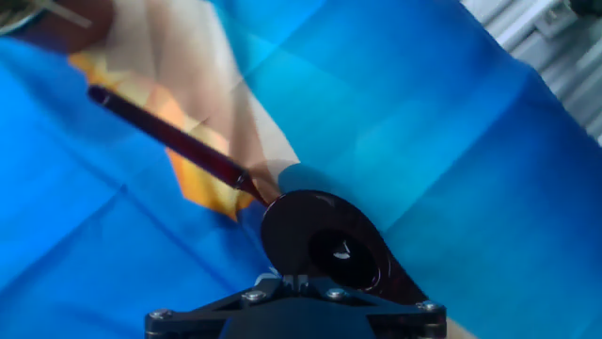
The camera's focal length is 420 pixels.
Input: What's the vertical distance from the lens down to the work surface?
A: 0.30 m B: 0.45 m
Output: B
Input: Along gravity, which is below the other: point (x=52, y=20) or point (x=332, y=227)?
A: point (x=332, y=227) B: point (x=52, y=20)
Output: B
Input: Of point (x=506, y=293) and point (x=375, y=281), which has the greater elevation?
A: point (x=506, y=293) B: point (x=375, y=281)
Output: B
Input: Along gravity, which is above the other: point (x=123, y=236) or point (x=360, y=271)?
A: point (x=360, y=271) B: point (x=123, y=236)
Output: A
